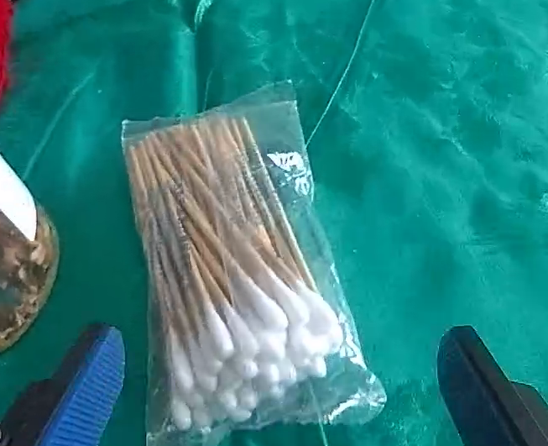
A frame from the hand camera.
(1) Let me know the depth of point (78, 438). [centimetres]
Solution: 8.4 cm
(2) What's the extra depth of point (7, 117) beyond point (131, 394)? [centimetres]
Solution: 8.8 cm
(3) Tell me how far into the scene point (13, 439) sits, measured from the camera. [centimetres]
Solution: 7.2 cm
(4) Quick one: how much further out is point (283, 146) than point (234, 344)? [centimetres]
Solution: 5.1 cm
